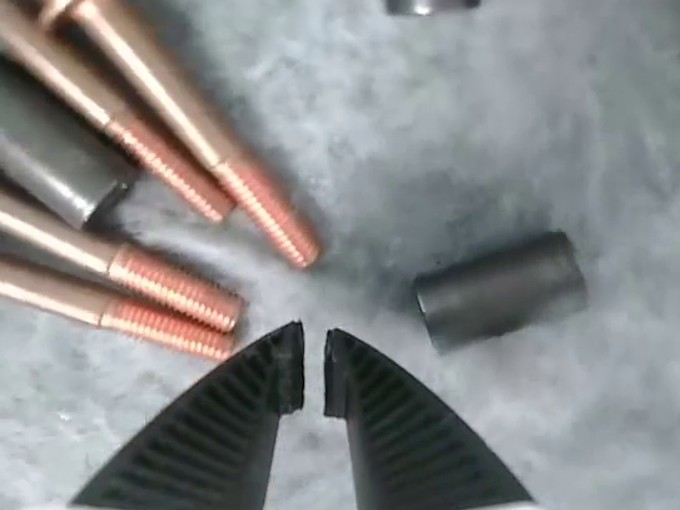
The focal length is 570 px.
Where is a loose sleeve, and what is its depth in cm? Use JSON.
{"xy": [499, 287], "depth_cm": 12.6}
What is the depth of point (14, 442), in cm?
15.7
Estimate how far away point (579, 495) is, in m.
0.157
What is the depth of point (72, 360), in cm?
14.7
